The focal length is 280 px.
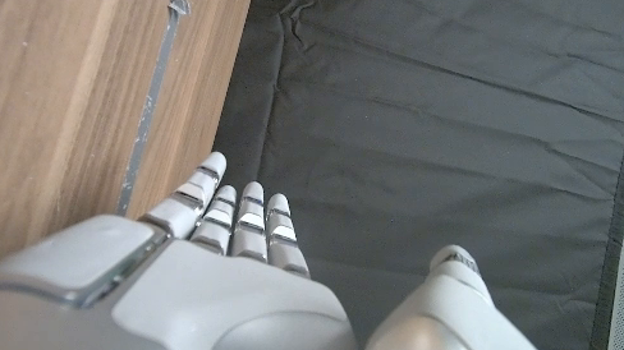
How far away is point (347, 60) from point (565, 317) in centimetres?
66.2

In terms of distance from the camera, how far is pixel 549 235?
24.49 inches

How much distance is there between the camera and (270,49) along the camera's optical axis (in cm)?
52.8

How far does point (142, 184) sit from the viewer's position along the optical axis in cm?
24.3

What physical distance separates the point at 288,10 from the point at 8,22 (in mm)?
497

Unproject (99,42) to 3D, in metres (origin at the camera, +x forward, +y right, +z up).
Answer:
(0.152, -0.118, 0.068)

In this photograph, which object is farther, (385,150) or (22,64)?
(385,150)

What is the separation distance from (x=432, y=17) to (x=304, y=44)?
263 millimetres

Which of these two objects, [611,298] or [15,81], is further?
[611,298]

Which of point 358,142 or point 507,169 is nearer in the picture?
point 358,142

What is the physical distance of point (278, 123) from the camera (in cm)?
52.2

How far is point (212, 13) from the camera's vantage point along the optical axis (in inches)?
13.28

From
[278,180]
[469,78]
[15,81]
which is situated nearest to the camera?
[15,81]

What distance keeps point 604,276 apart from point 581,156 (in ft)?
0.788

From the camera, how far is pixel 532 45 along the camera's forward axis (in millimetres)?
639

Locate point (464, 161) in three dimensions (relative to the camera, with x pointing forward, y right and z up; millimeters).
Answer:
(593, 300, 23)

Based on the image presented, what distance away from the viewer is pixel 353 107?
1.814 feet

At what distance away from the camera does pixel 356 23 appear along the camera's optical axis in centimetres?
56.5

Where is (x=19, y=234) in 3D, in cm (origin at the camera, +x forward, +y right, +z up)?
(12.3, -14.0, -2.6)

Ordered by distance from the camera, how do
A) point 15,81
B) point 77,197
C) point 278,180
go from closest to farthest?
point 15,81 < point 77,197 < point 278,180

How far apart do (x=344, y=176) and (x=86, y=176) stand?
426mm

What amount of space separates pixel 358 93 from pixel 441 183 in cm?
23.0

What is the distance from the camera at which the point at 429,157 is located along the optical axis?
22.75 inches
